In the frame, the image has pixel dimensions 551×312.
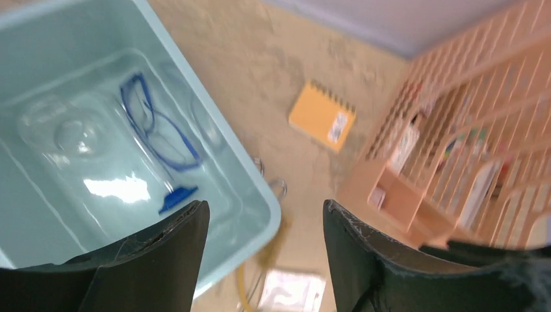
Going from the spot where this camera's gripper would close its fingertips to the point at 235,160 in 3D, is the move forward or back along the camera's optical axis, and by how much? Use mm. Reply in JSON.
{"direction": "forward", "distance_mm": 141}

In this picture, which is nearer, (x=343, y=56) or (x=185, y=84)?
(x=185, y=84)

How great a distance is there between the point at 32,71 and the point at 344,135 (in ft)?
1.360

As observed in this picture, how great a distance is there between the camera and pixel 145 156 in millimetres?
378

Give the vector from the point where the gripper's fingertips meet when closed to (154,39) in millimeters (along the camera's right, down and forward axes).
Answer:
(-115, -143, 125)

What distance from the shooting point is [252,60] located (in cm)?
44.4

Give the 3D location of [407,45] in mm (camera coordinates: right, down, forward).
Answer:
(244, -216, 530)

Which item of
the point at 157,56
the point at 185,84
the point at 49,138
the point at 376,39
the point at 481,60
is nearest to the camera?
the point at 185,84

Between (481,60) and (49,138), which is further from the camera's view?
(481,60)

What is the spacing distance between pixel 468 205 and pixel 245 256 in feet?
1.465

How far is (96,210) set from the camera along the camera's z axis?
1.161 feet

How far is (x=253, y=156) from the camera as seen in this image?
1.414 feet

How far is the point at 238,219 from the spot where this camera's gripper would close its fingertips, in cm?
25.5

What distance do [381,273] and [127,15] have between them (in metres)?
0.327

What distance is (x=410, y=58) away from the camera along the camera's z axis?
544 millimetres

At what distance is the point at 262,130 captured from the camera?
440 millimetres

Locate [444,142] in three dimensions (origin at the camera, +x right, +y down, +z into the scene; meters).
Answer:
(0.268, -0.027, 0.450)

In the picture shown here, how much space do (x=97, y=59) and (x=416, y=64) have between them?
0.507 m

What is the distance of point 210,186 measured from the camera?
402 mm

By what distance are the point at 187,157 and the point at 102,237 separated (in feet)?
0.478

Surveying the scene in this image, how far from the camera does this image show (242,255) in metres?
0.271

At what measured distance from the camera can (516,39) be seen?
339 millimetres

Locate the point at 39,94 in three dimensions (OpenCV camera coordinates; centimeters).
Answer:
(-27.6, -7.4, 31.8)

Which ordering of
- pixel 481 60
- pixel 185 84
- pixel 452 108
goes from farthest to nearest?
1. pixel 452 108
2. pixel 481 60
3. pixel 185 84

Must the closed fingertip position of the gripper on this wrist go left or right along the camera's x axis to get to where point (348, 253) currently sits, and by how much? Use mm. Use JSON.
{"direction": "right", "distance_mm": 32}

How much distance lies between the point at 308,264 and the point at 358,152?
0.208 m

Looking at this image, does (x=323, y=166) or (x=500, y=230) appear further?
(x=500, y=230)
